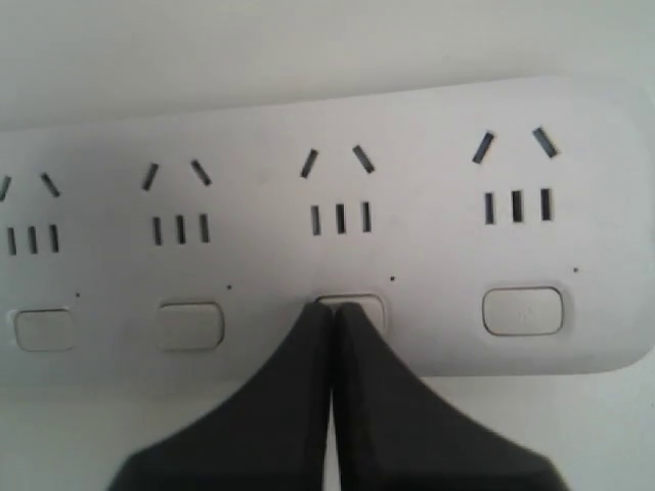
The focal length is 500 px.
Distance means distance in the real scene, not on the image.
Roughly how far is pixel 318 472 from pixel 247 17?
0.123 m

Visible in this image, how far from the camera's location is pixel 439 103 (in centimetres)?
12.0

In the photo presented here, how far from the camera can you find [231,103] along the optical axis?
149 millimetres

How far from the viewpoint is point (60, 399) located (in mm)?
166

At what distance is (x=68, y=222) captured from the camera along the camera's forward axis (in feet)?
0.444

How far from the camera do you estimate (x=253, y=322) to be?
13.0cm

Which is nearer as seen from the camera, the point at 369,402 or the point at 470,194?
the point at 369,402

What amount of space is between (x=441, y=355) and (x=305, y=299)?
36mm

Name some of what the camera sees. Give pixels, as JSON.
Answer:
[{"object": "switch", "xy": [374, 310]}]

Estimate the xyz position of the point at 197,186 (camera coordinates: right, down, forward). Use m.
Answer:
(-0.033, -0.010, 0.130)

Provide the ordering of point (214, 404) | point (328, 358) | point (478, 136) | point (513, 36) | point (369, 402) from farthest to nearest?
1. point (214, 404)
2. point (513, 36)
3. point (478, 136)
4. point (328, 358)
5. point (369, 402)

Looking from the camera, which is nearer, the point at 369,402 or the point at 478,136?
the point at 369,402

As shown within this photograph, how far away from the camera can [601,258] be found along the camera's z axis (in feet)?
0.382

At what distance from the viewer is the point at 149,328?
134 millimetres

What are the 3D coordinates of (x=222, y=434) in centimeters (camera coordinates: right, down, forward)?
(-1.3, 2.7, 6.4)

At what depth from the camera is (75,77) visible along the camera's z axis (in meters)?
0.156

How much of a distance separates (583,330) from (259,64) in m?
0.111

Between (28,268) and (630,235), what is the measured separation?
15.1 cm
